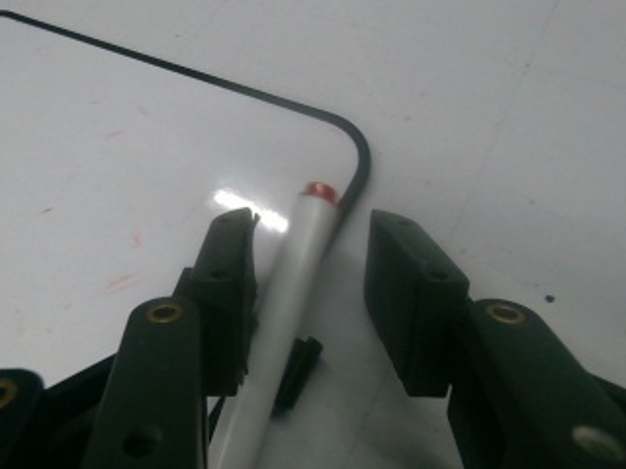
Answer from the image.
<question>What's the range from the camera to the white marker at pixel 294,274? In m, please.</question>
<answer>About 0.097 m.</answer>
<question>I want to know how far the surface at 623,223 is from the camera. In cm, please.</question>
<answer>About 11.6 cm.</answer>
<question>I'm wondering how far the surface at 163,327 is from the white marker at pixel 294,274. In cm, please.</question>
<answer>About 3.9 cm.</answer>
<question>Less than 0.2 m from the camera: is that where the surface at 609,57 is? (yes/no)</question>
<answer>Yes.</answer>
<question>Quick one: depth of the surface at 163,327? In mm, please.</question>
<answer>About 63 mm.</answer>
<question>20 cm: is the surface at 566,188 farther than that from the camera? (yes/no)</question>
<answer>No.</answer>
